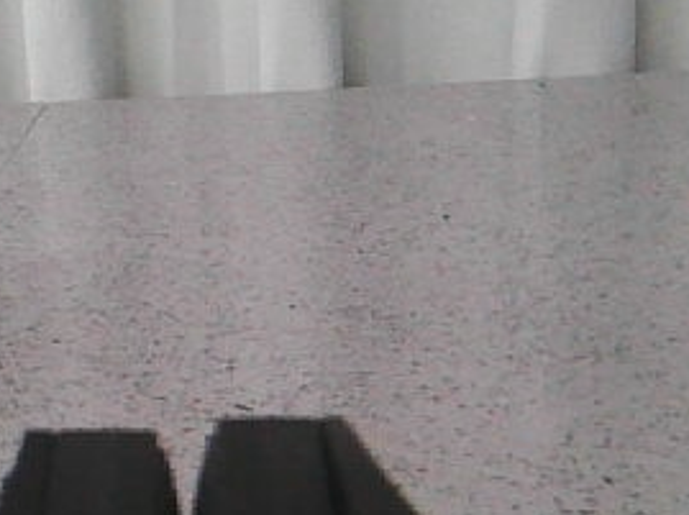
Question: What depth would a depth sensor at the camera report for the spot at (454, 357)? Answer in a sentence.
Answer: By my estimate, the spot at (454, 357) is 16.5 inches from the camera.

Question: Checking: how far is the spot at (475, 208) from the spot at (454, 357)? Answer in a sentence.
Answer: The real-world distance between the spot at (475, 208) and the spot at (454, 357) is approximately 5.4 inches.

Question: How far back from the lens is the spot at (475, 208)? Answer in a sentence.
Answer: The distance from the camera to the spot at (475, 208) is 21.4 inches.

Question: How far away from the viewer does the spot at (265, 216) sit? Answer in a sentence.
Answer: The depth of the spot at (265, 216) is 21.3 inches.

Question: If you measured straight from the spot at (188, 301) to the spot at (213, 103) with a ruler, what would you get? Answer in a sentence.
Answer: The spot at (213, 103) lies at a distance from the spot at (188, 301) of about 10.8 inches.

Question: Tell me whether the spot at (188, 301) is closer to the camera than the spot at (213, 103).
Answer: Yes

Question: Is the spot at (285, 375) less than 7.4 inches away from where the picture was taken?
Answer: No

